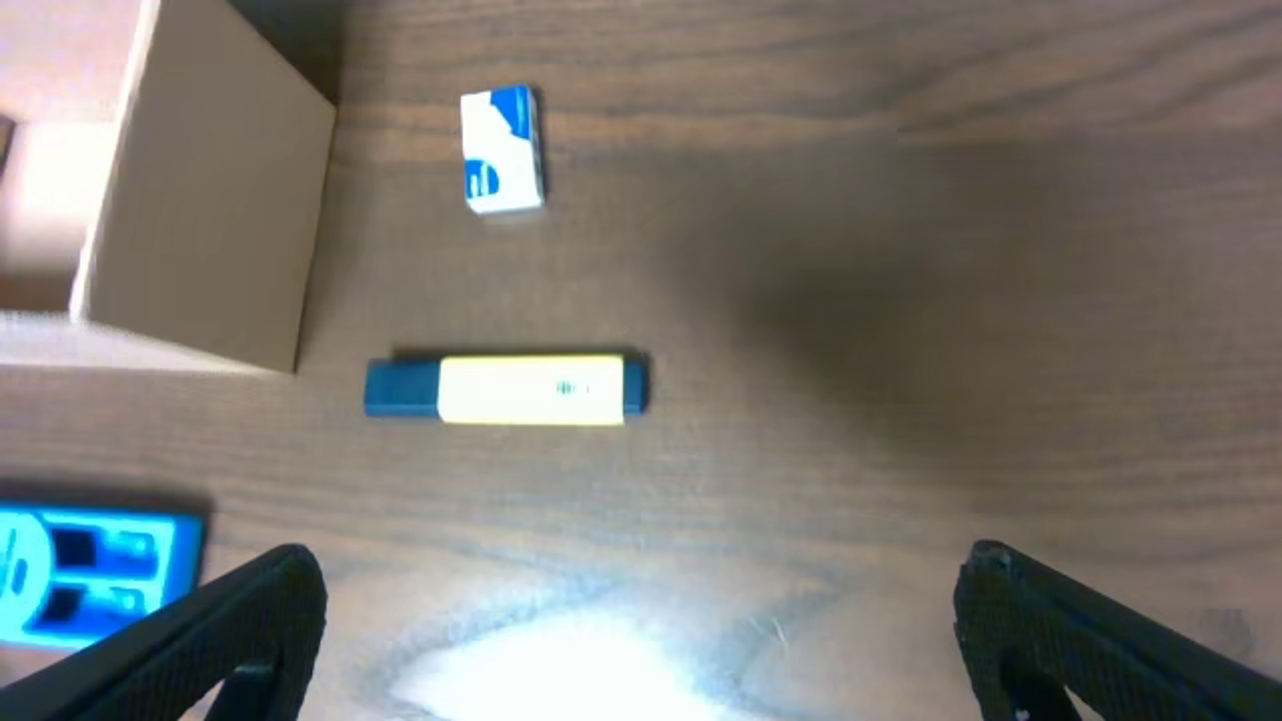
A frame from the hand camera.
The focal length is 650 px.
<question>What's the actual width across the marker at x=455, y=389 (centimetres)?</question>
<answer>3 centimetres.</answer>
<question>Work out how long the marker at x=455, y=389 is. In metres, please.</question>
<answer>0.12 metres.</answer>
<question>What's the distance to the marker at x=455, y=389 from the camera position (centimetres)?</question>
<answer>26 centimetres.</answer>
